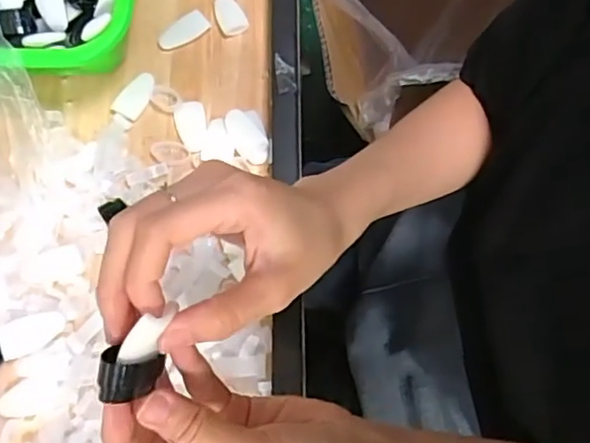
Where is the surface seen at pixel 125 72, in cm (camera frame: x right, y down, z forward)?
(-14.8, -13.0, 50.9)

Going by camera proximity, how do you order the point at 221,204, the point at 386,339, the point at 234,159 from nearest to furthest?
the point at 221,204 → the point at 234,159 → the point at 386,339

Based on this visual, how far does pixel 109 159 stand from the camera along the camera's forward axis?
467 millimetres

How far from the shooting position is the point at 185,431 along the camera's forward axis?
266mm

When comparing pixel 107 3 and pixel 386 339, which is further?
pixel 386 339

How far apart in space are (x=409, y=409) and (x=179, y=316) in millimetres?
300

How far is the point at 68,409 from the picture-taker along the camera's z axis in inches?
16.48

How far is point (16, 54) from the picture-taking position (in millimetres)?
428

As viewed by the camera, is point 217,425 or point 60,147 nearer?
point 217,425

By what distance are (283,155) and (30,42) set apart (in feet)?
0.694

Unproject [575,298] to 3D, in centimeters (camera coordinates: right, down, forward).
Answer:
(15.1, 4.1, 31.8)

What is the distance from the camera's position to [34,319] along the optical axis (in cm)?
43.6

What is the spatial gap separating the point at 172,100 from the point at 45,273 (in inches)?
6.63

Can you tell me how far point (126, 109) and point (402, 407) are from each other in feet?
1.104

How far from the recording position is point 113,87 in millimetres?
506

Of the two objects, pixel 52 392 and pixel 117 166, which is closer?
pixel 52 392

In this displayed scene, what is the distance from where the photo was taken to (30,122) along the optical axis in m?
0.422

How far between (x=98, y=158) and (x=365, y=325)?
0.885 ft

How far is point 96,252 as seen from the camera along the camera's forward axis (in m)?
0.459

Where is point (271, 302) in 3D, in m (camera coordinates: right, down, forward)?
(-0.011, 0.036, 0.269)

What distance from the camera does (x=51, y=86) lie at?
49.9 centimetres

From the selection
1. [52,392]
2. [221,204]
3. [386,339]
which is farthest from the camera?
[386,339]

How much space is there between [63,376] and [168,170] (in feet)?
0.541
